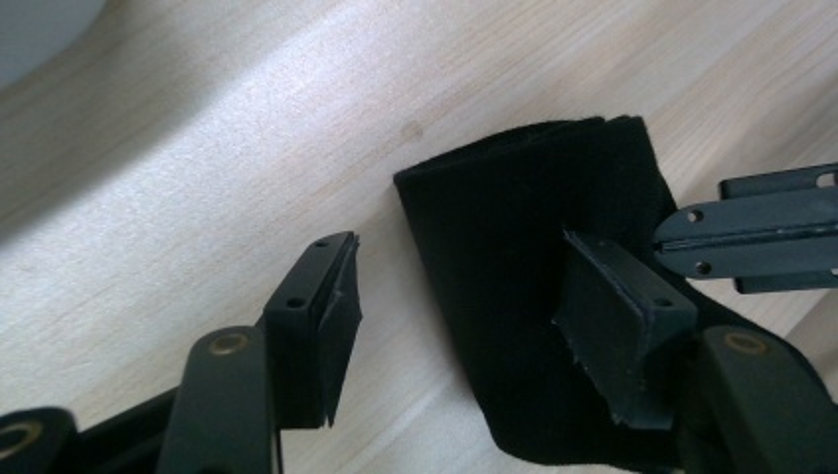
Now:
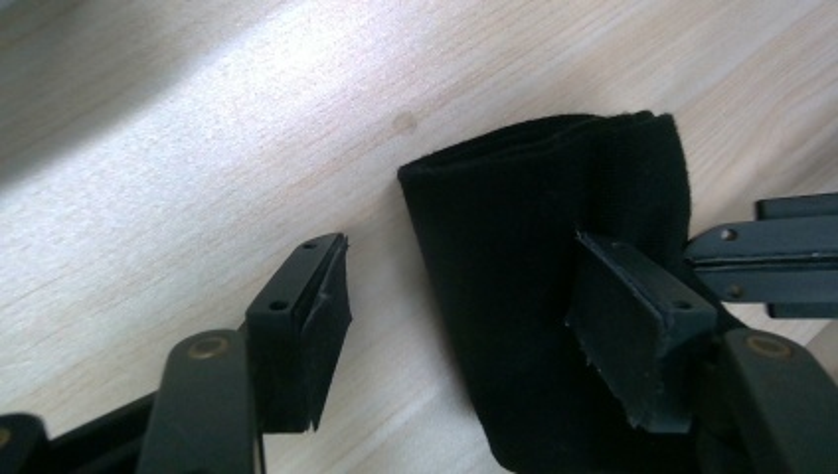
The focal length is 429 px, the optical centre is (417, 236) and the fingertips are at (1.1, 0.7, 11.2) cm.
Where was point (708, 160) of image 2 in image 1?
[694, 151]
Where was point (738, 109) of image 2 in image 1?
[719, 102]
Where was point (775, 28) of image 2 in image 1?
[749, 25]
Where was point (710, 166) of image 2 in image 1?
[696, 157]
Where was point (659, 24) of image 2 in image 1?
[640, 28]
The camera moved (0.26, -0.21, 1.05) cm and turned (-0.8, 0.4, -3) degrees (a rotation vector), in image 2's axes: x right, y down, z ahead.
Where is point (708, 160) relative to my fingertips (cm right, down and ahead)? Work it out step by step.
Same point in image 1: (694, 151)
Lens distortion: small
With the camera's turn undone = (694, 151) rotated by (0.8, -0.4, 3) degrees = (695, 160)
Parallax in x = 695 − 708 = -13 px
Pixels from centre = 695 − 417 = 278 px
Depth = (focal length × move right − pixels from centre × move ahead) / parallax = (429 × 0.26 − 278 × 1.05) / (-13) = (111.54 − 291.9) / (-13) = -180.36 / (-13) = 13.9 cm
Right of the camera = (x − centre x) × depth / focal length = (708 − 417) × 13.9 / 429 = 9.4 cm
Down from the camera = (y − centre y) × depth / focal length = (160 − 236) × 13.9 / 429 = -2.5 cm
Offset = (right, down, depth) − fingertips = (9.4, -2.5, 13.9) − (1.1, 0.7, 11.2) = (8.3, -3.2, 2.7) cm
Between the fingers? no
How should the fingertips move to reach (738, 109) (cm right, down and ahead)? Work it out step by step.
Same point in image 1: (719, 102)
Lens distortion: small
With the camera's turn undone = (719, 102) rotated by (0.8, -0.4, 3) degrees = (723, 112)
Parallax in x = 723 − 738 = -15 px
Pixels from centre = 723 − 417 = 306 px
Depth = (focal length × move right − pixels from centre × move ahead) / parallax = (429 × 0.26 − 306 × 1.05) / (-15) = (111.54 − 321.3) / (-15) = -209.76 / (-15) = 14.0 cm
Right of the camera = (x − centre x) × depth / focal length = (738 − 417) × 14.0 / 429 = 10.5 cm
Down from the camera = (y − centre y) × depth / focal length = (109 − 236) × 14.0 / 429 = -4.1 cm
Offset = (right, down, depth) − fingertips = (10.5, -4.1, 14.0) − (1.1, 0.7, 11.2) = (9.4, -4.8, 2.8) cm
Between the fingers? no
